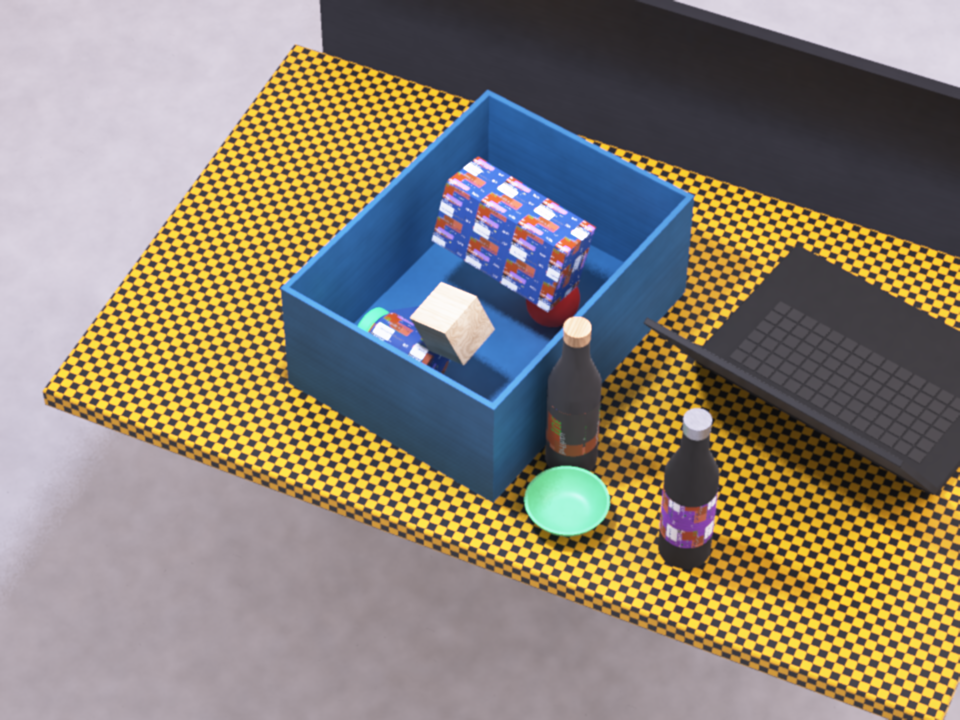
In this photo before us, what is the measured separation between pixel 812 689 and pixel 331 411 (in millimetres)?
653

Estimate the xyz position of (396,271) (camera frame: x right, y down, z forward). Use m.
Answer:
(-0.102, -0.108, 3.206)

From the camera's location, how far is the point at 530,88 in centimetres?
350.3

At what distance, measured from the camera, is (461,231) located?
309.1cm

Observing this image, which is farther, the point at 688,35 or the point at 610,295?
the point at 688,35

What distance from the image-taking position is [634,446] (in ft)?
10.036

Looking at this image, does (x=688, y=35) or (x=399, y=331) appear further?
(x=688, y=35)

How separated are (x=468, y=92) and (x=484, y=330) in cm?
62.9

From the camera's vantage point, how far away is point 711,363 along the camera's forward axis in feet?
9.711

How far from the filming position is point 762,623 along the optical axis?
290.0cm

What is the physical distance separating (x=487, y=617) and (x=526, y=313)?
80.5cm

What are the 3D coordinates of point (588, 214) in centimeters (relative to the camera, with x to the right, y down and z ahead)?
(13.3, -17.8, 322.2)

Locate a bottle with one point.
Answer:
(689, 496)

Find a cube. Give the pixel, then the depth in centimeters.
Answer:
(452, 323), 298.4 centimeters

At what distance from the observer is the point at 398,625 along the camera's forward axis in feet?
12.640

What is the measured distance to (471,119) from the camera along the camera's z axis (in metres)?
3.182

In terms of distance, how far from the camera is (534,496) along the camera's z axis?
117.81 inches

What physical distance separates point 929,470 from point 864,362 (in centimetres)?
17.2

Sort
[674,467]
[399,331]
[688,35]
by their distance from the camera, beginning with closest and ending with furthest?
[674,467] < [399,331] < [688,35]
